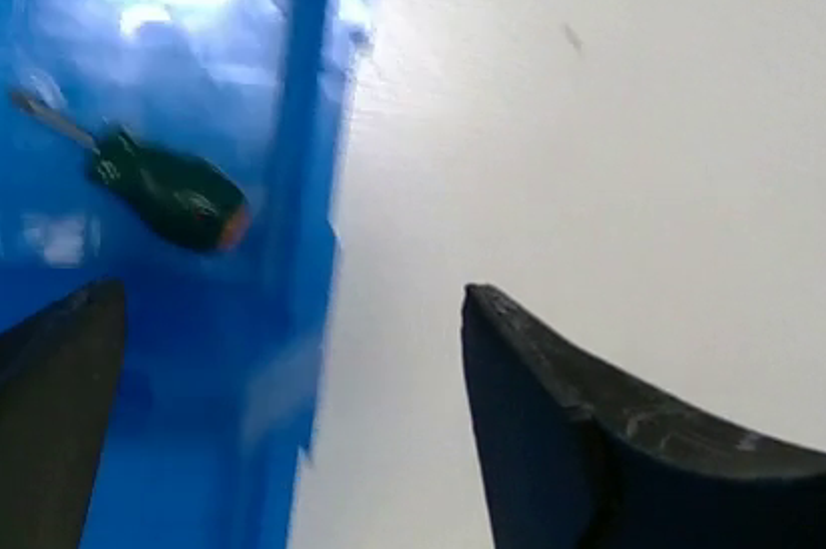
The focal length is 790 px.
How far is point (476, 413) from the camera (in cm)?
13.7
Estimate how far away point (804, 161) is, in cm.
36.5
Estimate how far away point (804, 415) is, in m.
0.389
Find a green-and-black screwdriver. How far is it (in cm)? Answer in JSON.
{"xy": [187, 203], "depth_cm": 29.3}
